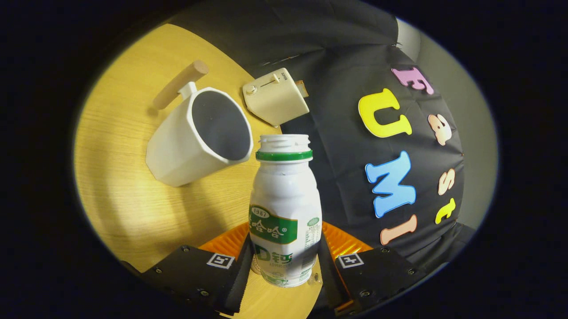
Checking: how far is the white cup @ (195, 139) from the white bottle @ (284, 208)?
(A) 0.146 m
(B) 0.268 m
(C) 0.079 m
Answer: (C)
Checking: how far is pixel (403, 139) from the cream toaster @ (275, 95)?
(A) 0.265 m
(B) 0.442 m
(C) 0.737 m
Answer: (C)
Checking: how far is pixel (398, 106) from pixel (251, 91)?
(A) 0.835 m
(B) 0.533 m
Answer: (A)
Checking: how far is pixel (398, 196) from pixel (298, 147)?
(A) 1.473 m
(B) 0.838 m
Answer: (B)
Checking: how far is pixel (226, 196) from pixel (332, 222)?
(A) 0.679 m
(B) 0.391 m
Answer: (A)
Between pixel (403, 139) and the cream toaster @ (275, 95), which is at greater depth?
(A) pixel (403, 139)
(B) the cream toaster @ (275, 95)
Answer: (A)
